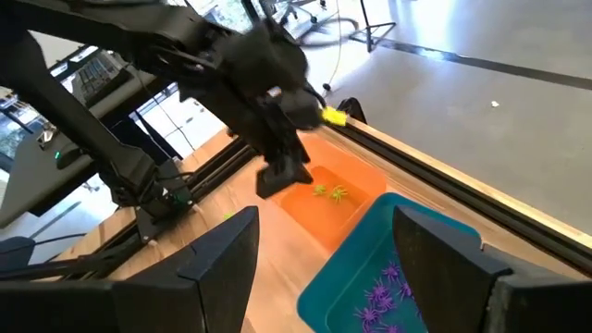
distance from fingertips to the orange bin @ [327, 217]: 37.1 centimetres.
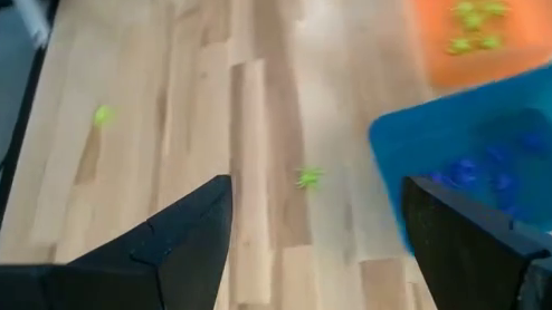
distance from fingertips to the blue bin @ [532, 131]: 32.2 centimetres.
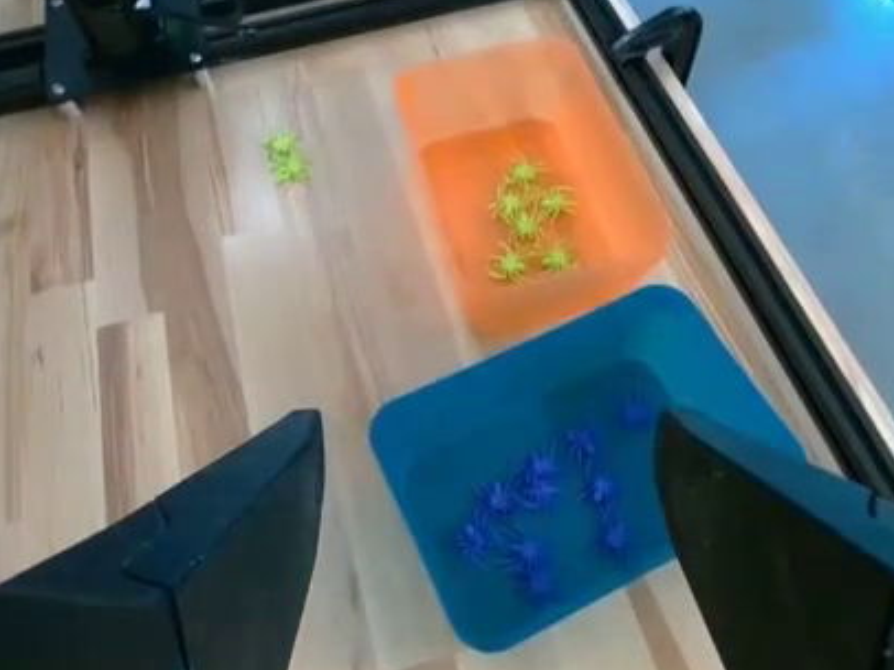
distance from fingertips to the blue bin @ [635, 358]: 34.1 centimetres.
